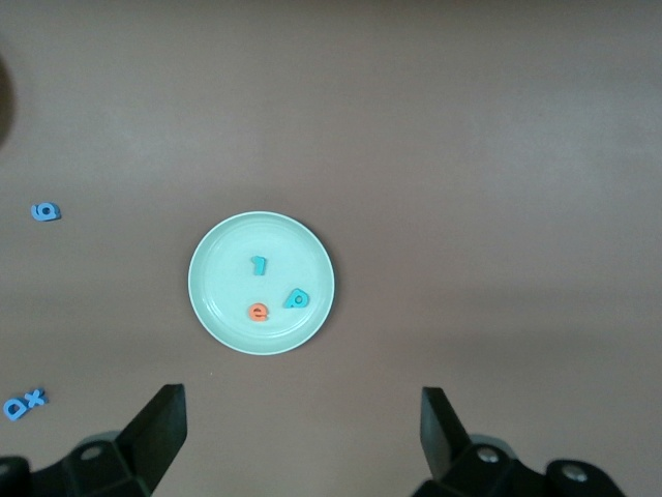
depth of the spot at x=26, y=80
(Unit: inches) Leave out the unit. 21.2
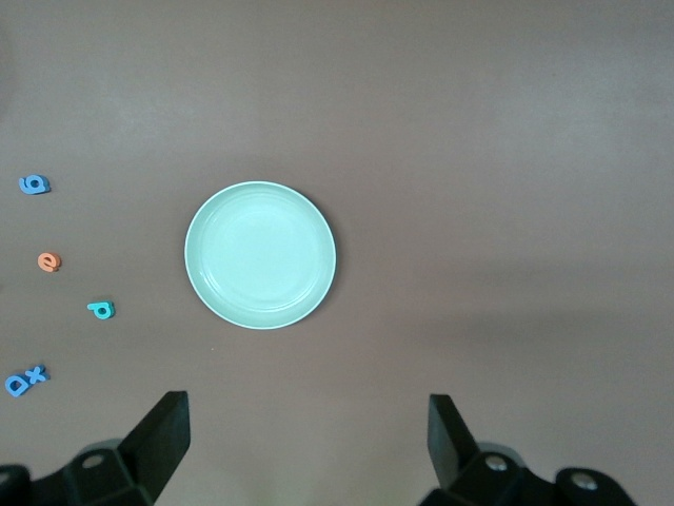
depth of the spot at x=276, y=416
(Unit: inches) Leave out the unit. 24.0
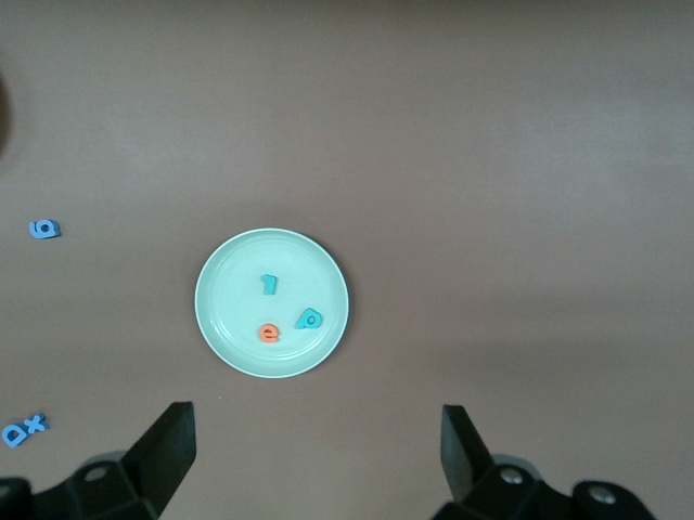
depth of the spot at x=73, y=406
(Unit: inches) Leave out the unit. 23.3
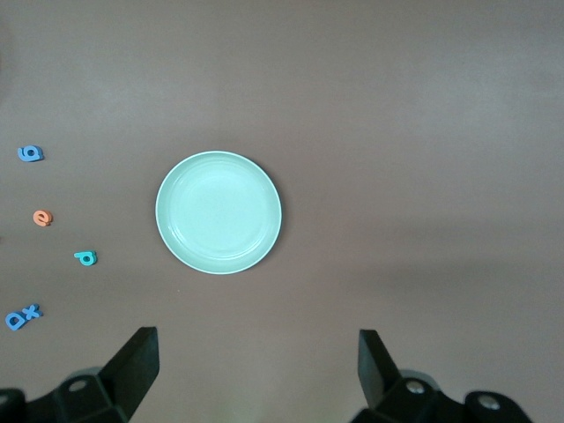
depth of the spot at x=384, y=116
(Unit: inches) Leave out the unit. 20.9
